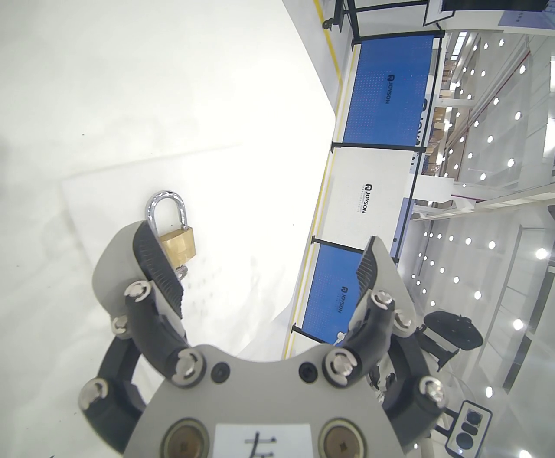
[request] The point at (381, 44) or the point at (125, 191): which one is nearer the camera?
[reply] point at (125, 191)
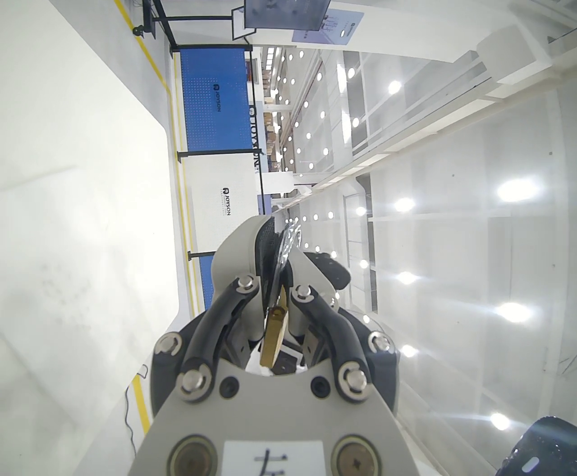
[request] The point at (496, 290) or the point at (75, 135): which one is nearer the camera?
[reply] point at (75, 135)
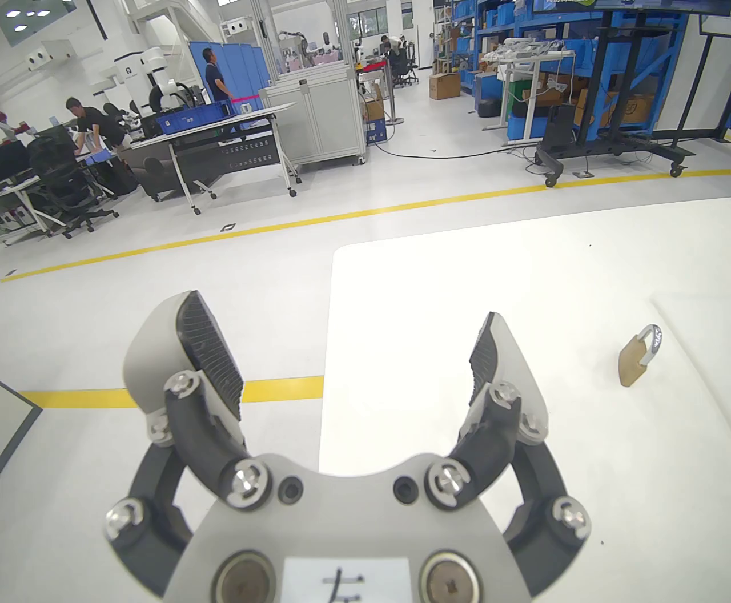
[request] The point at (142, 164) or the point at (460, 356): which one is nearer the camera?
[reply] point at (460, 356)
